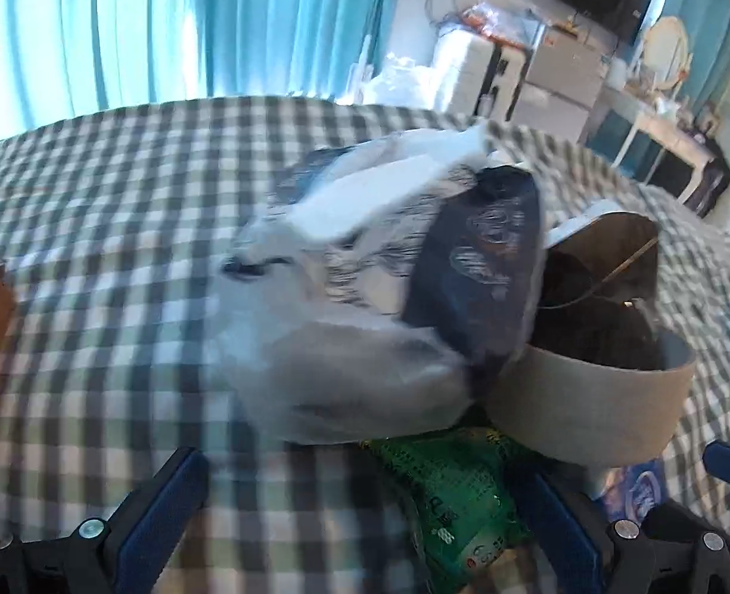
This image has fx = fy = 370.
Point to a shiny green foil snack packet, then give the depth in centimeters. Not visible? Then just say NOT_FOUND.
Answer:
(455, 511), 8.5 centimeters
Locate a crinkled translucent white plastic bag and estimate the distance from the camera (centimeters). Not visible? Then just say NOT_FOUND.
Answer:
(348, 356), 5.9 centimeters
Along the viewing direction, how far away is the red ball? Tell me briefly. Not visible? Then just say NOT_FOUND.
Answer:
NOT_FOUND
